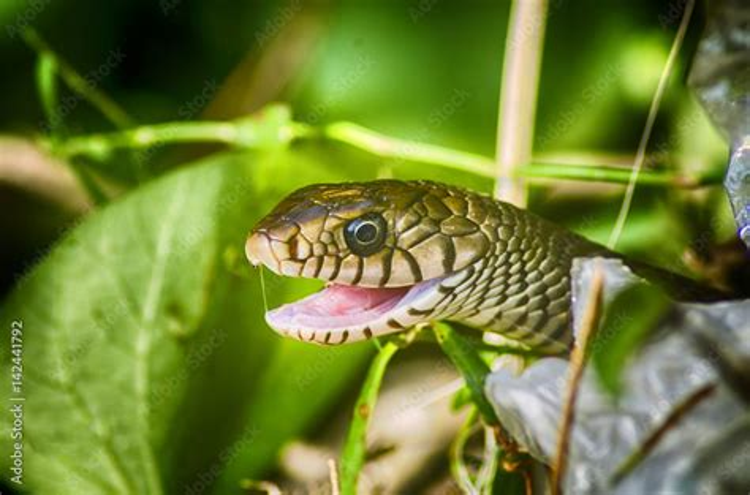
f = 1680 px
please estimate depth for the dry stick located at column 576, row 375 -> 33.1 centimetres
From where this photo was taken, how far away is the plant stem located at column 352, row 135? -> 41.2 centimetres
Measure the plant stem located at column 352, row 135 to the dry stick located at column 576, row 375, straight line. -> 10.6 centimetres
What distance is pixel column 173, row 143 from the camera at? -> 43.1 centimetres
